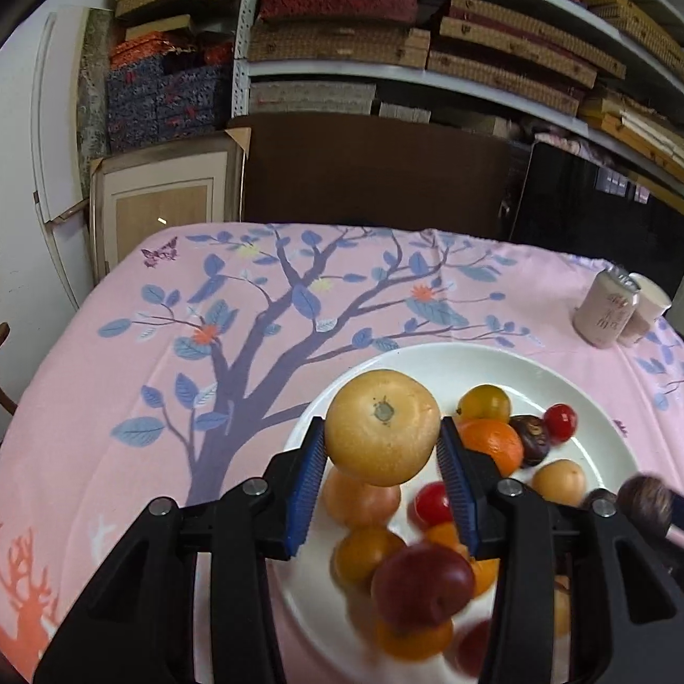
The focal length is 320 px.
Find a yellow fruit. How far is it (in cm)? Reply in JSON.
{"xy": [381, 423], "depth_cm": 10.5}
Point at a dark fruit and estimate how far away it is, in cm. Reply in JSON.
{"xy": [422, 585], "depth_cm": 9.1}
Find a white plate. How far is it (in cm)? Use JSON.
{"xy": [448, 369], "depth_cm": 24.6}
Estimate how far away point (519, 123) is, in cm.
88.9
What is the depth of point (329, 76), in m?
0.722
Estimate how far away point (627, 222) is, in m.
0.880
